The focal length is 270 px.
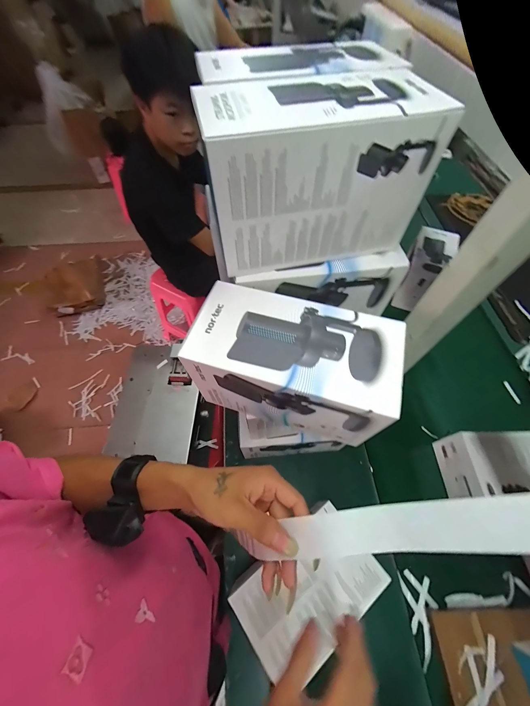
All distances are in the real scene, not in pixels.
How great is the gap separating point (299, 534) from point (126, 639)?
0.17 metres

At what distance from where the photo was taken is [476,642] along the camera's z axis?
0.47 m

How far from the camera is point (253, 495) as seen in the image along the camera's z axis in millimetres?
264

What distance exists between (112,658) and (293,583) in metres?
0.15

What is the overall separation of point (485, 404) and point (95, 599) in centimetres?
93.8

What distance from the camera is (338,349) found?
28.9 cm

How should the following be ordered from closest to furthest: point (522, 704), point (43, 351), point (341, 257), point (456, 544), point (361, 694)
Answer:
point (456, 544) < point (361, 694) < point (341, 257) < point (522, 704) < point (43, 351)

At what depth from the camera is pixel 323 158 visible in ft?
0.81

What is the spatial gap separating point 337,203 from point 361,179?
0.03 metres

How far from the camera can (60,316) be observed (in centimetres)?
178.0

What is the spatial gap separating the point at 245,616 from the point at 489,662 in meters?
0.43

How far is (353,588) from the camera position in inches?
17.50

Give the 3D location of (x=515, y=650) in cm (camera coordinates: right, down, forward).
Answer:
(44.2, 52.7, 47.3)

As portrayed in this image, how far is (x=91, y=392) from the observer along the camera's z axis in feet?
5.00

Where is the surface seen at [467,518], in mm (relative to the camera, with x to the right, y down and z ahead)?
(141, 116, 187)

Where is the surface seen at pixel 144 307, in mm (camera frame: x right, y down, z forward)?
(-831, -313, 1842)

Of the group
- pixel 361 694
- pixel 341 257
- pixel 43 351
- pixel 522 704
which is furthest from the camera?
pixel 43 351

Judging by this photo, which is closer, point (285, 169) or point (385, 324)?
point (285, 169)

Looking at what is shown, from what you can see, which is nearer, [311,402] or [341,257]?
[311,402]

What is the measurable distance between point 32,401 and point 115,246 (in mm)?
1261

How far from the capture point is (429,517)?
0.20m

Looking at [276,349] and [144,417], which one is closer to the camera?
[276,349]

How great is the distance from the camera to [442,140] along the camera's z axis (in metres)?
0.25
